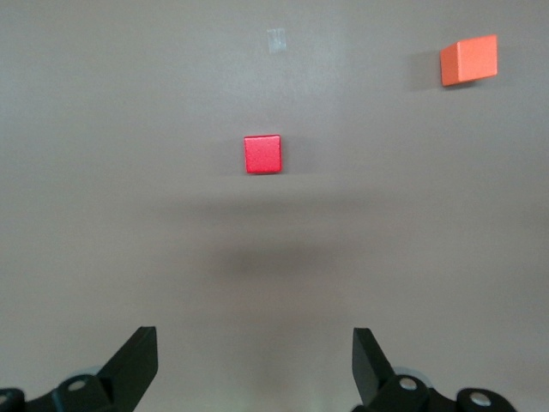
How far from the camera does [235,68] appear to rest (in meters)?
0.465

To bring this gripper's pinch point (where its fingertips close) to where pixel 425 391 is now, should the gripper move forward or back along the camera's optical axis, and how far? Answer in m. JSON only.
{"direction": "back", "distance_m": 0.064}

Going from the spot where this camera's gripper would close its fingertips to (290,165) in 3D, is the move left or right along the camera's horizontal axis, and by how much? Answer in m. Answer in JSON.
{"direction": "right", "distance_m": 0.030}

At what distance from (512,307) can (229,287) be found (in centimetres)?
47.0

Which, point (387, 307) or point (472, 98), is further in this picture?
point (387, 307)

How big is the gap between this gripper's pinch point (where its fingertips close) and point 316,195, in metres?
0.359

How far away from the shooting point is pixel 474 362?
1.871 ft

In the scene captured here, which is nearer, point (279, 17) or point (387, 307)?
point (279, 17)

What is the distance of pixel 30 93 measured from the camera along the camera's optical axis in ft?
1.554

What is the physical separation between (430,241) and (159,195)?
0.426 metres

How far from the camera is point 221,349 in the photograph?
1.867ft

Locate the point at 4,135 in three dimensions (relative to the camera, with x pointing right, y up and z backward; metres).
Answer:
(-0.403, 0.110, -0.487)

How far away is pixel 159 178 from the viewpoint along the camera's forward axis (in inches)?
19.73

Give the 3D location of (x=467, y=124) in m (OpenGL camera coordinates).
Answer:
(0.278, 0.125, -0.480)

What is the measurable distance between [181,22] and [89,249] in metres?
0.369

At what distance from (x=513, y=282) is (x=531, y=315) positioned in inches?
2.79

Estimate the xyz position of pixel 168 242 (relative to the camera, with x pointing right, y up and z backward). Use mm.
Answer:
(-171, -52, -524)

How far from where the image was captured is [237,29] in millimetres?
453

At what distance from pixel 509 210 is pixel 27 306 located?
79.6cm

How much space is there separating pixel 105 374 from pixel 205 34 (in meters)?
0.454

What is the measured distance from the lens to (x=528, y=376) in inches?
22.71

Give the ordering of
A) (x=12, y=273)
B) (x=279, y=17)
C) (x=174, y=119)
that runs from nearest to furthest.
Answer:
1. (x=279, y=17)
2. (x=174, y=119)
3. (x=12, y=273)

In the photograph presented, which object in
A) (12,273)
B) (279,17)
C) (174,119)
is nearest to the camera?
(279,17)

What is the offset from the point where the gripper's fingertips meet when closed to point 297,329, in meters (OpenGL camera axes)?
(0.044, -0.138, -0.394)

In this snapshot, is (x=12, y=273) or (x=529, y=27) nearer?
(x=529, y=27)

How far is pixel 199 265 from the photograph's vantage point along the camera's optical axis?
533 mm

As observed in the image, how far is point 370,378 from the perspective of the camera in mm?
122
